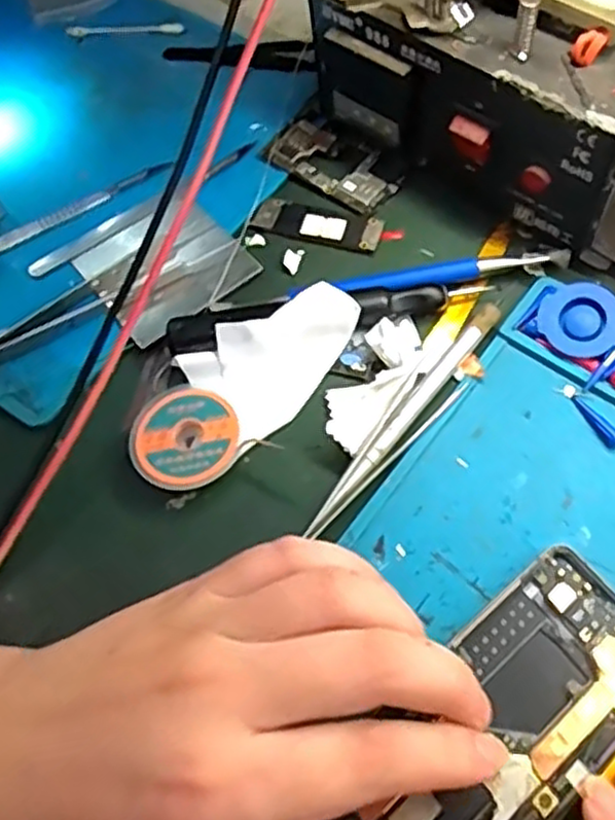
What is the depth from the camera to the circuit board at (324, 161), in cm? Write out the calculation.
Opposite edges: (279, 134), (393, 195)
Actual span parallel to the image plane: about 6.9 cm
Apparent span = sqrt((393 - 279)^2 + (195 - 134)^2) = 129 px
Focal length: about 730 px
Depth = focal length * actual span / apparent span = 730 * 6.9 / 129 = 39.0 cm
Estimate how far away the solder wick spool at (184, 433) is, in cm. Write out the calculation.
Opposite edges: (128, 439), (240, 439)
Actual span parallel to the image plane: about 4.7 cm
Apparent span = 240 - 128 = 112 px
Depth = focal length * actual span / apparent span = 730 * 4.7 / 112 = 30.6 cm
